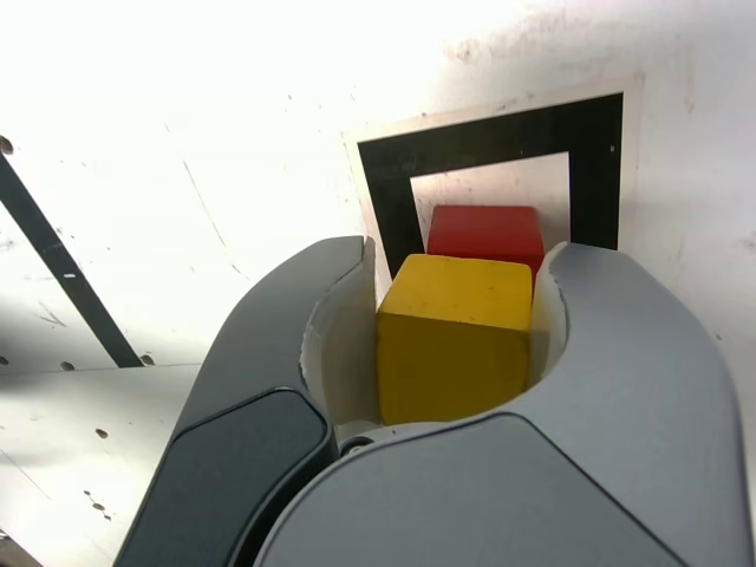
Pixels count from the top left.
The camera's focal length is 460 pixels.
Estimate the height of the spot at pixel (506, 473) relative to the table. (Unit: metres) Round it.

Approx. 0.15m.

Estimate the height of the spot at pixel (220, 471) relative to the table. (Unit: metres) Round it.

Approx. 0.15m.

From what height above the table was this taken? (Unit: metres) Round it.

Approx. 0.18m.

